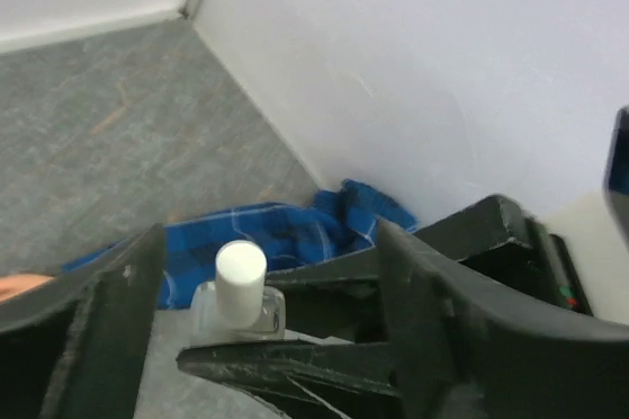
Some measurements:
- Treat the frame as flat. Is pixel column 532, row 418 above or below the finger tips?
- Pixel column 532, row 418 appears below the finger tips in the frame.
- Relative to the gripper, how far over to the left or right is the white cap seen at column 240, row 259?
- 9 mm to the left, more or less.
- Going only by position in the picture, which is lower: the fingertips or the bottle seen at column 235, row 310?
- In the picture, the bottle seen at column 235, row 310 appears lower than the fingertips.
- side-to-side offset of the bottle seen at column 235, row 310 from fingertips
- 11 mm to the left, more or less.
